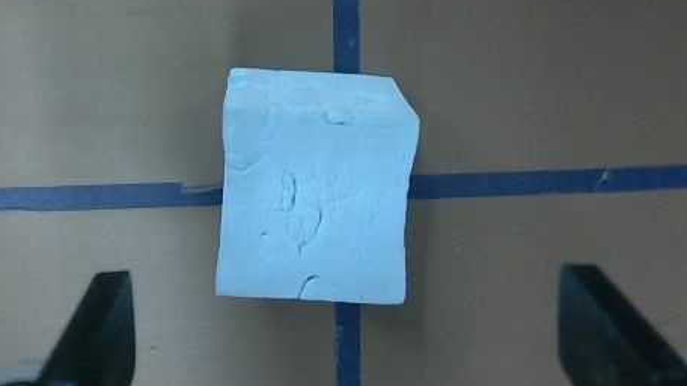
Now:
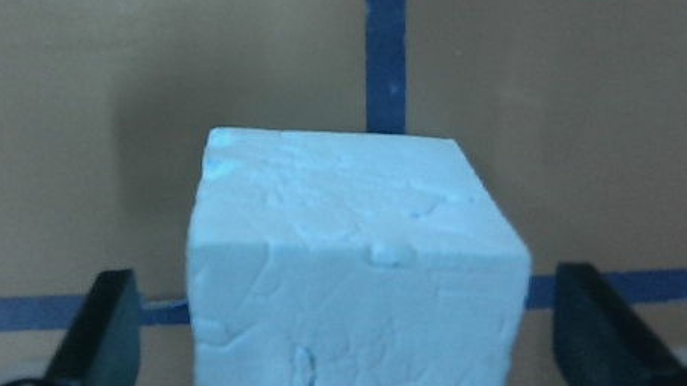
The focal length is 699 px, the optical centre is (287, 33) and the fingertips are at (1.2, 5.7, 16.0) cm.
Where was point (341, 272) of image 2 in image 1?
[310, 127]
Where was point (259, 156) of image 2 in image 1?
[264, 80]
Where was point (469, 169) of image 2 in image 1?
[397, 90]
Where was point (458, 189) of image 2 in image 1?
[386, 96]
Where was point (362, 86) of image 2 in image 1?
[331, 42]
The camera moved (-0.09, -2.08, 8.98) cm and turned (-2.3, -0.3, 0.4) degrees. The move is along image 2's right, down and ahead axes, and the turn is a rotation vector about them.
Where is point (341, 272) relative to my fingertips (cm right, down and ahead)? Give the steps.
In image 1: (310, 127)
Lens distortion: small
With the camera's turn undone = (310, 127) rotated by (2.3, 0.3, -0.4) degrees = (314, 98)
Shift in y = 98 - 272 = -174 px
Pixels from centre = 98 - 33 = 65 px
Depth = (focal length * move down - pixels from centre * move ahead) / shift = (699 * (-2.08) - 65 * 8.98) / (-174) = (-1453.92 - 583.7) / (-174) = -2037.62 / (-174) = 11.7 cm
Right of the camera = (x - centre x) * depth / focal length = (341 - 287) * 11.7 / 699 = 0.9 cm
Down from the camera = (y - centre y) * depth / focal length = (272 - 33) * 11.7 / 699 = 4.0 cm
Offset = (right, down, depth) - fingertips = (0.9, 4.0, 11.7) - (1.2, 5.7, 16.0) = (-0.3, -1.7, -4.3) cm
Between the fingers? no
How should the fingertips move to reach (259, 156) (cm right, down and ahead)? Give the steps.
In image 1: (264, 80)
Lens distortion: small
With the camera's turn undone = (264, 80) rotated by (2.3, 0.3, -0.4) degrees = (268, 52)
Shift in y = 52 - 156 = -104 px
Pixels from centre = 52 - 33 = 19 px
Depth = (focal length * move down - pixels from centre * move ahead) / shift = (699 * (-2.08) - 19 * 8.98) / (-104) = (-1453.92 - 170.62) / (-104) = -1624.54 / (-104) = 15.6 cm
Right of the camera = (x - centre x) * depth / focal length = (259 - 287) * 15.6 / 699 = -0.6 cm
Down from the camera = (y - centre y) * depth / focal length = (156 - 33) * 15.6 / 699 = 2.7 cm
Offset = (right, down, depth) - fingertips = (-0.6, 2.7, 15.6) - (1.2, 5.7, 16.0) = (-1.8, -3.0, -0.4) cm
Between the fingers? no
